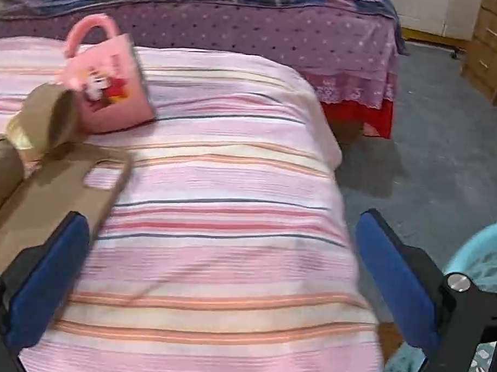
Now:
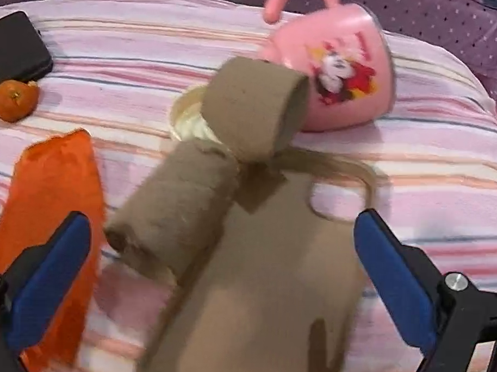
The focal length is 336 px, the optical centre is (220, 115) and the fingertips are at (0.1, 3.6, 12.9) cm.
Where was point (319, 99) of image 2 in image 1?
[89, 107]
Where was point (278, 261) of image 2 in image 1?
[50, 215]
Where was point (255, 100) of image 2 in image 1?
[40, 111]
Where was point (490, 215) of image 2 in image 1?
[236, 184]
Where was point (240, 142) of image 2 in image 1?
[35, 141]
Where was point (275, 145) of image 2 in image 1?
[51, 140]
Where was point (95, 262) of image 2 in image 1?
out of view
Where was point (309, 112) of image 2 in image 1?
[83, 117]
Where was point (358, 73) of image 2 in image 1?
[112, 84]
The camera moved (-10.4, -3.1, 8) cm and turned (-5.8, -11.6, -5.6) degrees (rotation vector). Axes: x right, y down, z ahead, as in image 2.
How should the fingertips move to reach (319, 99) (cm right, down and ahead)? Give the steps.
Same point in image 1: (89, 107)
Lens distortion: too large to triangulate
Depth ≈ 18.2 cm
Right of the camera = (x − centre x) × depth ÷ focal length = (319 − 220) × 18.2 ÷ 336 = 5.4 cm
Down from the camera = (y − centre y) × depth ÷ focal length = (99 − 115) × 18.2 ÷ 336 = -0.9 cm
From the fingertips = (right, down, depth) − fingertips = (5.4, -0.9, 18.2) − (0.1, 3.6, 12.9) = (5.3, -4.5, 5.3) cm
Between the fingers? no
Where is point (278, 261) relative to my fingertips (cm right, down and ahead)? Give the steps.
Same point in image 1: (50, 215)
Lens distortion: too large to triangulate
Depth ≈ 14.3 cm
Right of the camera ≈ 2.6 cm
Down from the camera ≈ 6.7 cm
From the fingertips = (right, down, depth) − fingertips = (2.6, 6.7, 14.3) − (0.1, 3.6, 12.9) = (2.5, 3.1, 1.4) cm
Between the fingers? no
